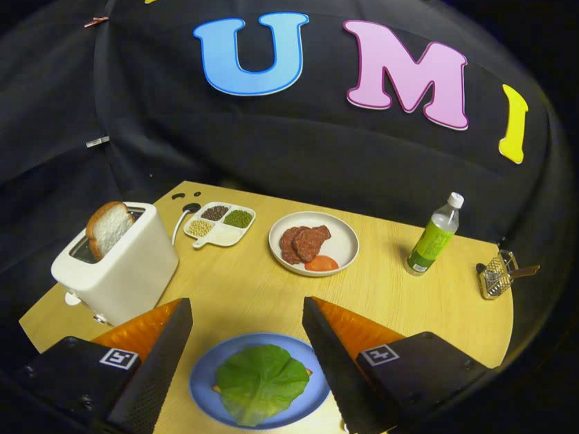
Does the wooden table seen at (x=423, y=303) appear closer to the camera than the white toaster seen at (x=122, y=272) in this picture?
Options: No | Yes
No
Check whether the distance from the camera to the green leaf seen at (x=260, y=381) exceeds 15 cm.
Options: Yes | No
Yes
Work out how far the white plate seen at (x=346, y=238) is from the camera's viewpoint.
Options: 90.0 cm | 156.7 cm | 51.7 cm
51.7 cm
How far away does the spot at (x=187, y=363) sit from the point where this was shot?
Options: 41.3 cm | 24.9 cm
24.9 cm
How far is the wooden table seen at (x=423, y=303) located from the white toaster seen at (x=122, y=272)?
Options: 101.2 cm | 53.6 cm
53.6 cm
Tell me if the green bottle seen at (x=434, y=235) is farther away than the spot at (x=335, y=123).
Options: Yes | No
No
